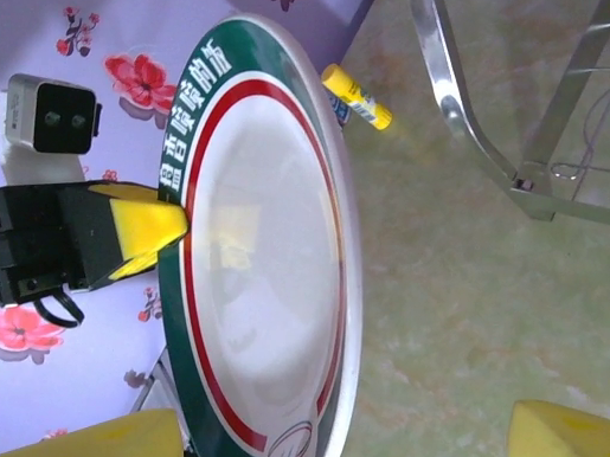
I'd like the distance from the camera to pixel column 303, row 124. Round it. It's about 0.16 m away.
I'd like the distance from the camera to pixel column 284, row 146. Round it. It's about 0.19 m away.
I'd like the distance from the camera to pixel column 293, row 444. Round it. It's about 0.17 m away.
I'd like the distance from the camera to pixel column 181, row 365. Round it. It's about 0.26 m away.
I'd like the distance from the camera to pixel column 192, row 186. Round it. It's about 0.26 m away.
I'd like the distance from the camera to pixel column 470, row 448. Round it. It's about 0.34 m away.
